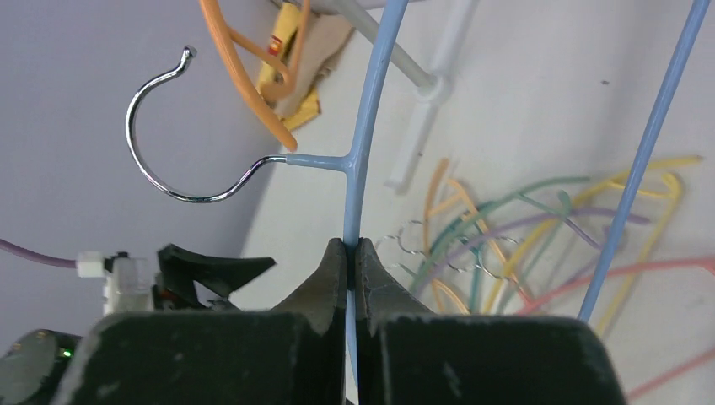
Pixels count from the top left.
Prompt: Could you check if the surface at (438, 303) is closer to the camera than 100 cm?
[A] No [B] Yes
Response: B

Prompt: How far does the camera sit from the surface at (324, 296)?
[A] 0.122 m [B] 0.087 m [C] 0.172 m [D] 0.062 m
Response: B

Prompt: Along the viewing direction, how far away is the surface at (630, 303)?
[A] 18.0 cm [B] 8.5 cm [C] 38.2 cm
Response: C

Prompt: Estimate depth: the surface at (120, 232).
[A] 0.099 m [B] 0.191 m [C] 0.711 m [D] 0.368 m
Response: C

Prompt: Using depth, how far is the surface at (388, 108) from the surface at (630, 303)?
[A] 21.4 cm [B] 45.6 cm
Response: B

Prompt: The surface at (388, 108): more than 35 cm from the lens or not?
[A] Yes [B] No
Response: A

